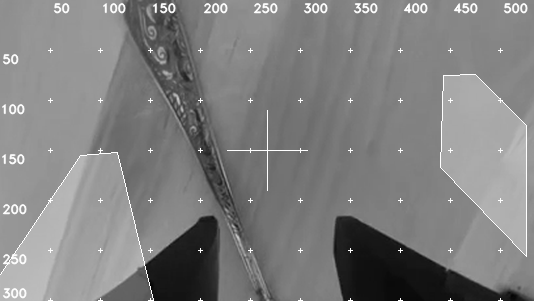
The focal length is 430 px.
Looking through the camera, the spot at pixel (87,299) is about 0.15 m away.
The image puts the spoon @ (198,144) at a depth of 0.14 m.
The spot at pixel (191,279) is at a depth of 0.07 m.
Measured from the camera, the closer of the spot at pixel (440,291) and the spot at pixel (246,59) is the spot at pixel (440,291).
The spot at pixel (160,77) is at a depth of 0.14 m.
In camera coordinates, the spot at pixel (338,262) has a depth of 0.10 m.
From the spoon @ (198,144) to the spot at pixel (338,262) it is 0.06 m.
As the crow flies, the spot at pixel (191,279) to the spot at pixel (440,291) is 0.04 m.
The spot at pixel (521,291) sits 0.17 m from the camera.
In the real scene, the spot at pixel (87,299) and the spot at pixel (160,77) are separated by 0.08 m, point to point.
